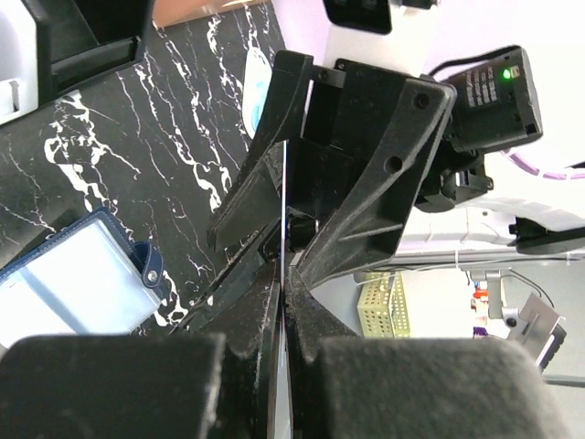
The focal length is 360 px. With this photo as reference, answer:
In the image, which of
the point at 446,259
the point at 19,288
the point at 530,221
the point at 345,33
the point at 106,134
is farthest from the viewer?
the point at 446,259

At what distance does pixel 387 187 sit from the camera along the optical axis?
0.179 metres

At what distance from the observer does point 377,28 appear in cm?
19.0

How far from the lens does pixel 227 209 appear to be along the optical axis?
190 millimetres

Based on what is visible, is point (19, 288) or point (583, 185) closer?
point (19, 288)

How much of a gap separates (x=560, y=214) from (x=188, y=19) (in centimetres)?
48.9

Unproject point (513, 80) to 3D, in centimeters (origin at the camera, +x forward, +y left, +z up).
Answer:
(21.4, -13.7, 8.6)

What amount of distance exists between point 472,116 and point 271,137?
0.134m

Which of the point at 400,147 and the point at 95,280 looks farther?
the point at 95,280

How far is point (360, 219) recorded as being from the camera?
0.192 metres

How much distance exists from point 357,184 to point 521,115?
0.122 metres

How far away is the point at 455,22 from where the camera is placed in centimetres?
61.0

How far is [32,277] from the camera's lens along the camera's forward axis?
253 mm

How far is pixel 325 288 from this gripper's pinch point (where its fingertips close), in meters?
0.613

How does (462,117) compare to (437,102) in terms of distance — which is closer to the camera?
(437,102)

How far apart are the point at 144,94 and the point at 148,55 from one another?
0.155 feet

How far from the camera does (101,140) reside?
326 millimetres

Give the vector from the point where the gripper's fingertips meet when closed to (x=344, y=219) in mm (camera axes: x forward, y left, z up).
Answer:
(25, -30, 20)

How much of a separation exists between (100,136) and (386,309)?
29.52 inches

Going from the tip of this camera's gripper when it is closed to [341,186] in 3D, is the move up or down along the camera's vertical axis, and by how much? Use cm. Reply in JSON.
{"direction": "up", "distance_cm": 4.1}

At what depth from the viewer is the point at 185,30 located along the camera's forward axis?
17.37 inches

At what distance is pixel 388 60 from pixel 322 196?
86mm

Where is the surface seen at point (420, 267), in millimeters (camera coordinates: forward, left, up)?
(831, -313, -105)

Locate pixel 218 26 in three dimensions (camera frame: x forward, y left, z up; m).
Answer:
(0.504, 0.096, 0.276)

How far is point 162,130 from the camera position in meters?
0.393

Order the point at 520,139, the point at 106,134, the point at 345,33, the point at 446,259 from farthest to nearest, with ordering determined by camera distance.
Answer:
the point at 446,259 → the point at 106,134 → the point at 520,139 → the point at 345,33

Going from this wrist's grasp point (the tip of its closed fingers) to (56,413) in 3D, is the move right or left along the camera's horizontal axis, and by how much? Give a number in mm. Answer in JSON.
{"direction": "left", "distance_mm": 17}
